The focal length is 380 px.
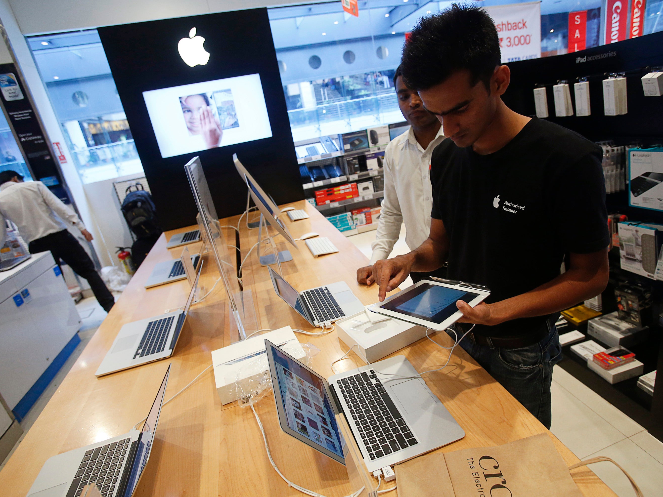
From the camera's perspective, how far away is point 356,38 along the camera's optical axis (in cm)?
611

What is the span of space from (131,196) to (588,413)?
17.3 feet

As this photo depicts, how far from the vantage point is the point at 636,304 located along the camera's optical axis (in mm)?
2328

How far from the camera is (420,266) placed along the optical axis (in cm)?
137

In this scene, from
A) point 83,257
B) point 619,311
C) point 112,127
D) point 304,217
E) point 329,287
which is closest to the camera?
point 329,287

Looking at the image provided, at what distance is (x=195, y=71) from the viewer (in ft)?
11.2

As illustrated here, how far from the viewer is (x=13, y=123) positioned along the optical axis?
467 centimetres

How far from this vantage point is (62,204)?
4.29m

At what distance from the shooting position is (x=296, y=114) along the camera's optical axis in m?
6.14

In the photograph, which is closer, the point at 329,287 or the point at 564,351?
the point at 329,287

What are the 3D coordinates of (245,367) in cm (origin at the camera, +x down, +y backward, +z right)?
(40, -129, -29)

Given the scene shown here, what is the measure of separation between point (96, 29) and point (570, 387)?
5839 mm

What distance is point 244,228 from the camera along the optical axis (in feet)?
10.8

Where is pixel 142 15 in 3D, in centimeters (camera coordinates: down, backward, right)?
(-277, -458, -223)

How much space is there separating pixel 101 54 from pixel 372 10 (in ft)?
13.2

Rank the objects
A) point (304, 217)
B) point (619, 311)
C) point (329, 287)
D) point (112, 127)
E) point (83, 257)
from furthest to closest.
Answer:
point (112, 127), point (83, 257), point (304, 217), point (619, 311), point (329, 287)

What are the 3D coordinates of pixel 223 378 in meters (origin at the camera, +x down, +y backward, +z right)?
(0.42, -1.25, -0.35)

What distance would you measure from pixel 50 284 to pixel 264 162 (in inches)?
92.4

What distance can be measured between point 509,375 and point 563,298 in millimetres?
340

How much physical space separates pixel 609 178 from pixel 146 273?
307cm

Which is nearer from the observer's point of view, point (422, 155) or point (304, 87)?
point (422, 155)

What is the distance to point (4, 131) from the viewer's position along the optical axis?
5029 mm

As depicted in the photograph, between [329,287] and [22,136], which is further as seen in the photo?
[22,136]
